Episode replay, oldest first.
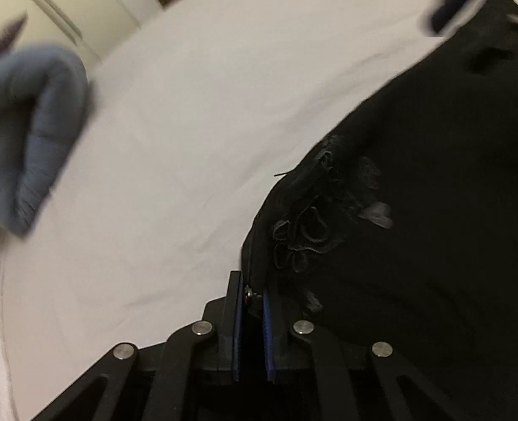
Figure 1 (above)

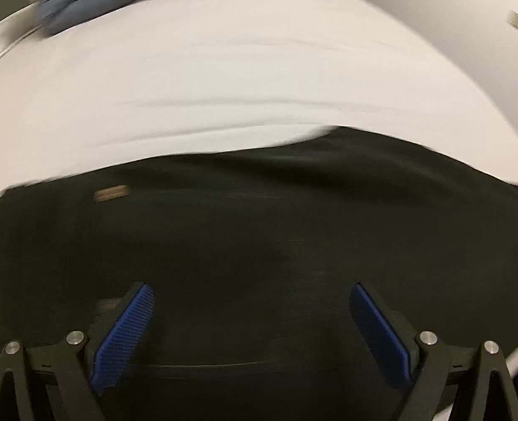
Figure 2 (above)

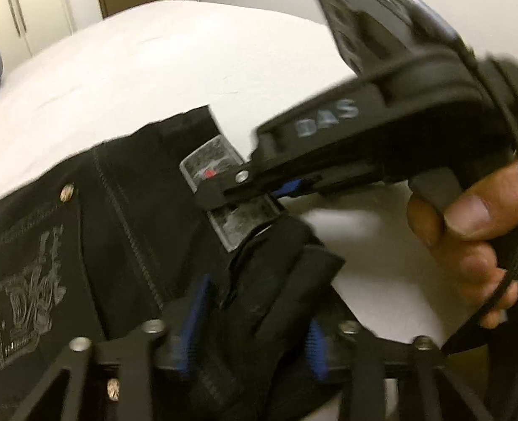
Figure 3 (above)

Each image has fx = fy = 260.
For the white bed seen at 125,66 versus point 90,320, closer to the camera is point 90,320.
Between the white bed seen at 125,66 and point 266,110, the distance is 29.7cm.
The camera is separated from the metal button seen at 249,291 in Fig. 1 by 11.3cm.
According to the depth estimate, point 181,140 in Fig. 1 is 28.3cm from the camera.
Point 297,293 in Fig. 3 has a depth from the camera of 9.6cm.
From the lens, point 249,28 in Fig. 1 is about 36.3cm away.
